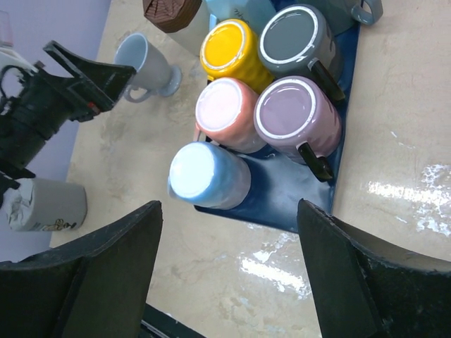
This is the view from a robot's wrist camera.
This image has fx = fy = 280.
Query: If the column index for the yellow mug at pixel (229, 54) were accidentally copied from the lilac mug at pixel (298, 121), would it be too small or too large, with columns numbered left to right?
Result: too large
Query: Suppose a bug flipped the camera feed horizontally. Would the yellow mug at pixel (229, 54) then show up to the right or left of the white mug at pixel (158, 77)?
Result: left
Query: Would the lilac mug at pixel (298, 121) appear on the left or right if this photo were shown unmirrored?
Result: right
